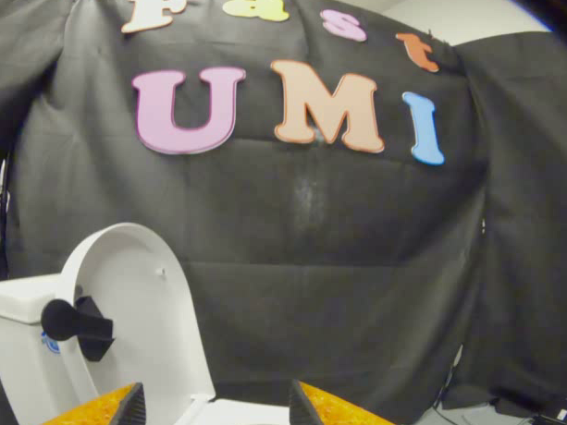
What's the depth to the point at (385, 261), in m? 0.864
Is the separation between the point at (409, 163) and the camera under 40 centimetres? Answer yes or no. no
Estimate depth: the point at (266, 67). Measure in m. 0.785
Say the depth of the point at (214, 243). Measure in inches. 28.2
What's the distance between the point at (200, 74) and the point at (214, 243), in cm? 53.7
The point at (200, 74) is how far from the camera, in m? 0.740
